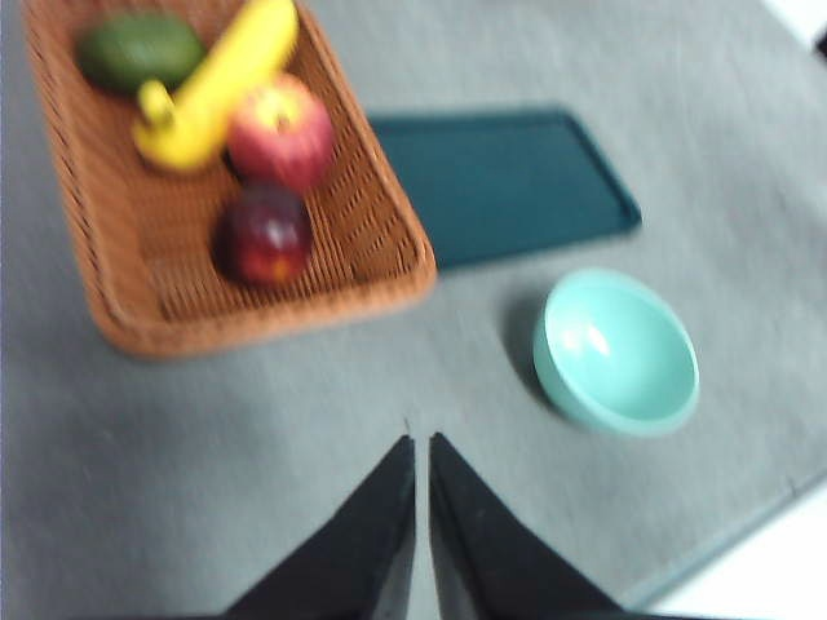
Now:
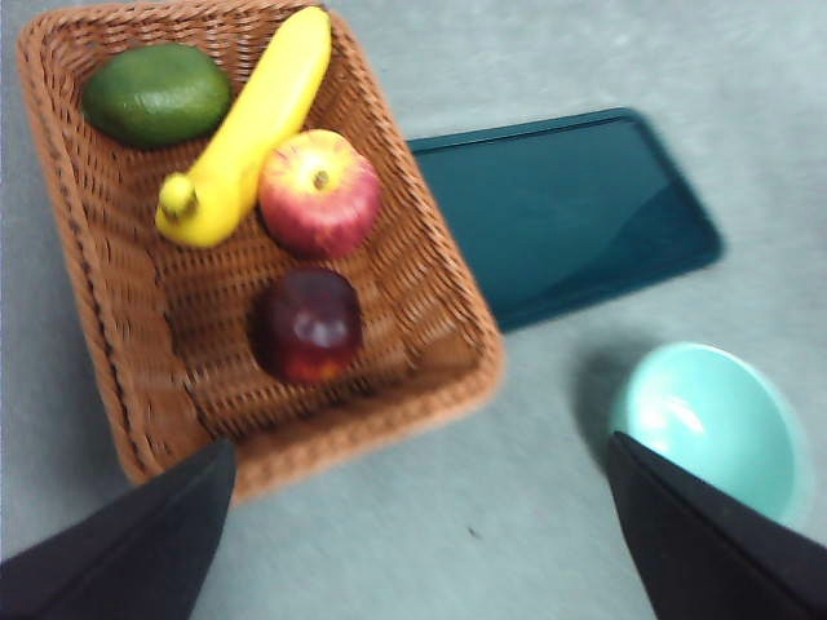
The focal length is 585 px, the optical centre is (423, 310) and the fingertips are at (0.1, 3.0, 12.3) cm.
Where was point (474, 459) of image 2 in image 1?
[412, 366]
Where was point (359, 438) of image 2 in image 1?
[303, 313]
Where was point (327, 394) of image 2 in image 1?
[277, 294]
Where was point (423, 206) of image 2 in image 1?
[370, 148]
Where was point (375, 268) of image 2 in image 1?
[327, 203]
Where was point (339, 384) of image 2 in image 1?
[288, 288]
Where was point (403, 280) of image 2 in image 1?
[351, 210]
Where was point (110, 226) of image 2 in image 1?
[94, 148]
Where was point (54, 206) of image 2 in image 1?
[47, 119]
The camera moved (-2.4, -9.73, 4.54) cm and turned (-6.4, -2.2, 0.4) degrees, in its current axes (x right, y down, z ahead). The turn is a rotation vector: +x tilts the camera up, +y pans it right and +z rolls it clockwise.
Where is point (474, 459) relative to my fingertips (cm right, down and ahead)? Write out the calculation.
Match in image 1: (412, 366)
Lens distortion: small
Without the rotation = (412, 366) rotated by (6.4, 2.2, -0.4) degrees = (435, 300)
Shift in y = 300 - 459 = -159 px
Pixels from centre = 300 - 310 = -10 px
Depth = (focal length * move down - pixels from centre * move ahead) / shift = (585 * (-9.73) - (-10) * 4.54) / (-159) = (-5692.05 - (-45.4)) / (-159) = -5646.65 / (-159) = 35.5 cm
Right of the camera = (x - centre x) * depth / focal length = (474 - 423) * 35.5 / 585 = 3.1 cm
Down from the camera = (y - centre y) * depth / focal length = (459 - 310) * 35.5 / 585 = 9.0 cm
Offset = (right, down, depth) - fingertips = (3.1, 9.0, 35.5) - (0.1, 3.0, 12.3) = (3.0, 6.0, 23.2) cm
Would closing now pinch that exact spot? no
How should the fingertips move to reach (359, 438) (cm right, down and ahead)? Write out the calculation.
Match in image 1: (303, 313)
Lens distortion: small
Without the rotation = (303, 313) rotated by (6.4, 2.2, -0.4) degrees = (325, 248)
Shift in y = 248 - 438 = -190 px
Pixels from centre = 248 - 310 = -62 px
Depth = (focal length * move down - pixels from centre * move ahead) / shift = (585 * (-9.73) - (-62) * 4.54) / (-190) = (-5692.05 - (-281.48)) / (-190) = -5410.57 / (-190) = 28.5 cm
Right of the camera = (x - centre x) * depth / focal length = (359 - 423) * 28.5 / 585 = -3.1 cm
Down from the camera = (y - centre y) * depth / focal length = (438 - 310) * 28.5 / 585 = 6.2 cm
Offset = (right, down, depth) - fingertips = (-3.1, 6.2, 28.5) - (0.1, 3.0, 12.3) = (-3.2, 3.2, 16.2) cm
Would closing now pinch that exact spot? no
